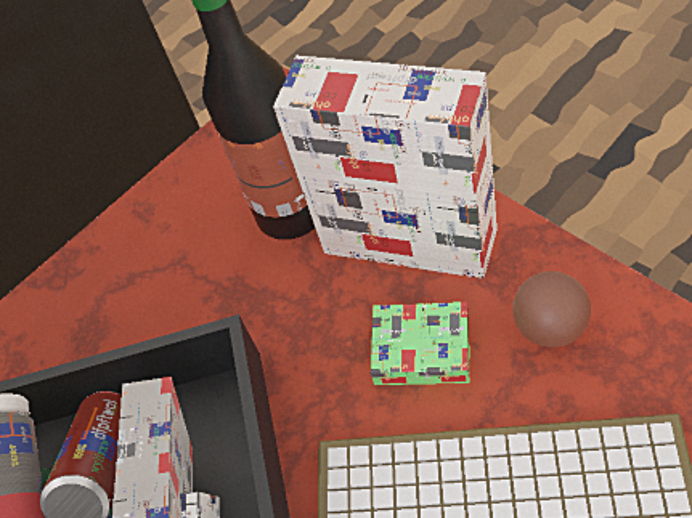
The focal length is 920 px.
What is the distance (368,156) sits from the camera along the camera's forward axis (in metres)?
0.76

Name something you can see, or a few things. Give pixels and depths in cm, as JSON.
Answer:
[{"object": "box", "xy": [151, 510], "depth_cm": 62.8}, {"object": "keyboard", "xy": [509, 509], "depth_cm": 72.9}, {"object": "bottle", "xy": [248, 113], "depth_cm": 78.3}, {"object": "ball", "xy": [551, 308], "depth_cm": 76.9}]

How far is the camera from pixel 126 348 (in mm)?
807

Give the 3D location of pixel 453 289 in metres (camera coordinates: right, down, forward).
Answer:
(0.102, 0.029, 0.870)

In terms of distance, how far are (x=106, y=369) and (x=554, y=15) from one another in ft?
4.73

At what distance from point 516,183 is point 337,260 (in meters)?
0.88

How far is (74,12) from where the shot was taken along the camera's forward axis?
1.21 m

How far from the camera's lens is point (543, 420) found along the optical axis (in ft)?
2.57

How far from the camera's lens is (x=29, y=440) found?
0.75m

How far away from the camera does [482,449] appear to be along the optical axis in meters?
0.76

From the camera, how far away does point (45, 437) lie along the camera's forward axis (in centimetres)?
85.5

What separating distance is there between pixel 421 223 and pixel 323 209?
94 millimetres

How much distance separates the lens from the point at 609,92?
1796mm

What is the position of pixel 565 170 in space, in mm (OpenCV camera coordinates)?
(410, -165, 1709)
